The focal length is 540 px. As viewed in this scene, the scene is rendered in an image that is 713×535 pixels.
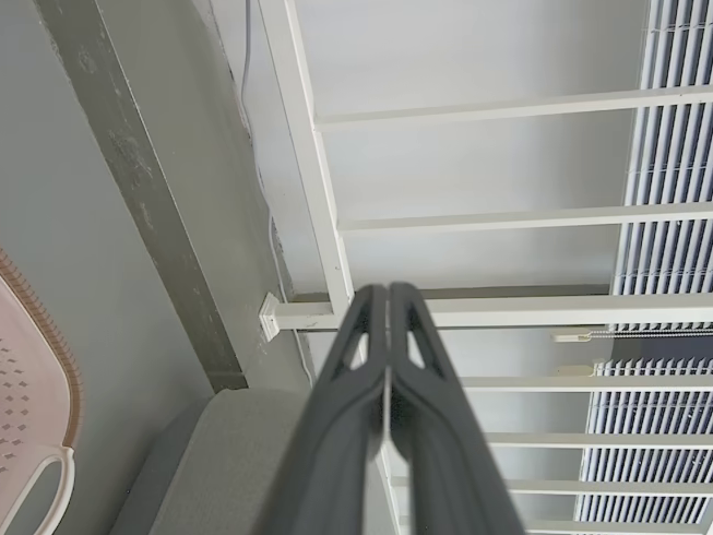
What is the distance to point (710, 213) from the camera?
31.01 inches

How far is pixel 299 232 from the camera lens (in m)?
1.152

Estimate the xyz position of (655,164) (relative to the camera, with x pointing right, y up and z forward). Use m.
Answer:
(0.460, 0.159, 0.801)

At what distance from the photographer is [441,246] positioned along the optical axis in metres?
1.137

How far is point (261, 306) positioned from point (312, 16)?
537mm

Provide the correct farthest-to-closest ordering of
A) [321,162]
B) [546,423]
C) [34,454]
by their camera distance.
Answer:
[546,423] > [321,162] > [34,454]

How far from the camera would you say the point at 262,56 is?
0.950m

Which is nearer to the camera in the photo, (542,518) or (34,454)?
(34,454)

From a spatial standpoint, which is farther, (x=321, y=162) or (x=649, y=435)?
(x=649, y=435)

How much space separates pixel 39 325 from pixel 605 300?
0.858 meters

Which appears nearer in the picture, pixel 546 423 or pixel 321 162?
pixel 321 162

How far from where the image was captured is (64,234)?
63.5 centimetres

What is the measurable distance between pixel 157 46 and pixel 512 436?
1021mm

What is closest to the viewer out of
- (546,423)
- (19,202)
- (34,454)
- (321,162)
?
(34,454)

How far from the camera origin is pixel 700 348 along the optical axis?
100.8 cm

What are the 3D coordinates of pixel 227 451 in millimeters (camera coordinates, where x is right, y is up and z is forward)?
(-162, -231, 668)

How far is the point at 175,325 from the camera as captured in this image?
2.839 feet

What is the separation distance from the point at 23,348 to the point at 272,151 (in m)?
0.697

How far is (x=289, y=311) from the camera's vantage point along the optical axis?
104.5cm

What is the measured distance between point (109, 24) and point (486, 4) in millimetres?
592

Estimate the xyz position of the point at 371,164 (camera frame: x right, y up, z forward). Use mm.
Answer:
(32, 212, 1084)

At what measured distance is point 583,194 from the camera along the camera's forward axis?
105.1cm

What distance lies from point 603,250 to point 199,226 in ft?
2.594
